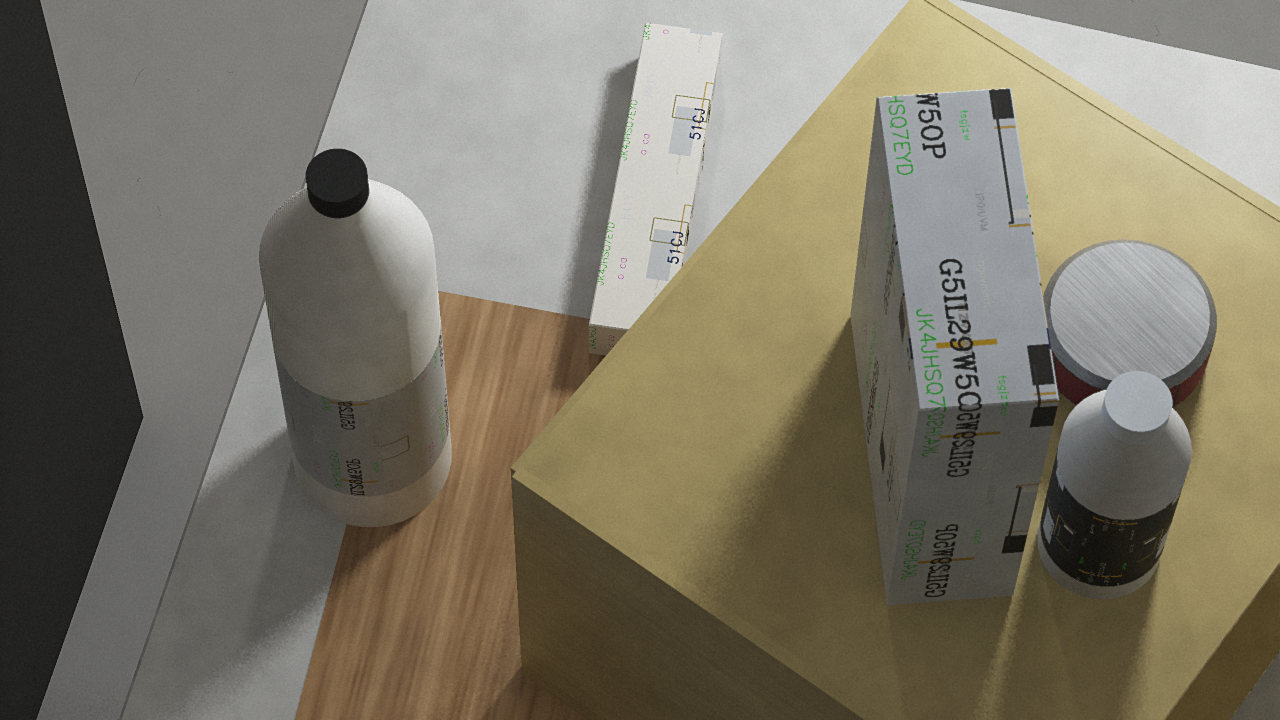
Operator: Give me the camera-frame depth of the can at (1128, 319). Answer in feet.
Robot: about 6.0 ft
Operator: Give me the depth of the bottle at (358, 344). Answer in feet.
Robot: about 6.2 ft
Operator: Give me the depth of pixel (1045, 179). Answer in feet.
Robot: about 6.2 ft
